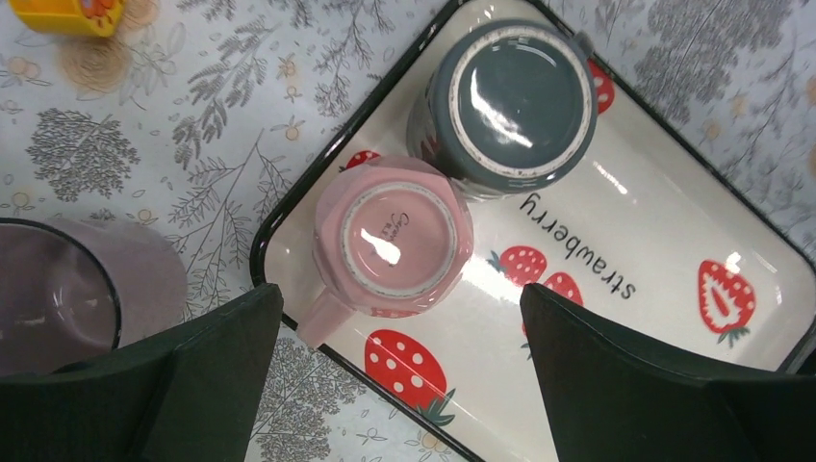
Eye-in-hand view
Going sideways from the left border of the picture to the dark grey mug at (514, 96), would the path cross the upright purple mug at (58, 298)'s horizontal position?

yes

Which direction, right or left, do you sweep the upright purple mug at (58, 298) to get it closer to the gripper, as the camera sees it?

right

